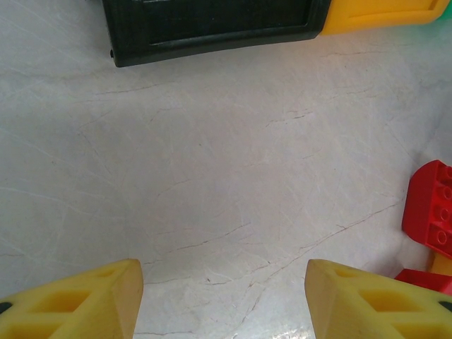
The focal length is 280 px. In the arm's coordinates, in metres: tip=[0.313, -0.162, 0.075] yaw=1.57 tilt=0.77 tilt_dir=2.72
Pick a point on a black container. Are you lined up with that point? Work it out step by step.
Black container: pixel (151, 31)
Where the gripper would land, going straight down: (183, 261)
Gap right in the image ≈ -0.027 m
Gap up in the image ≈ 0.099 m
Image right, in the arm's axes = (cos(yaw), sin(yaw)) = (cos(1.57), sin(1.57)) = (0.001, 1.000)
Image up, in the arm's axes = (-sin(yaw), cos(yaw)) = (-1.000, 0.001)
Move = gap right * image right + gap up * image up = -0.027 * (0.001, 1.000) + 0.099 * (-1.000, 0.001) = (-0.099, -0.027) m
Target = tip + move = (0.313, -0.162) + (-0.099, -0.027) = (0.214, -0.189) m
Distance to move = sqrt((-0.099)^2 + (-0.027)^2) = 0.103 m
Lined up (within 0.02 m)? 0.103 >= 0.02, so no
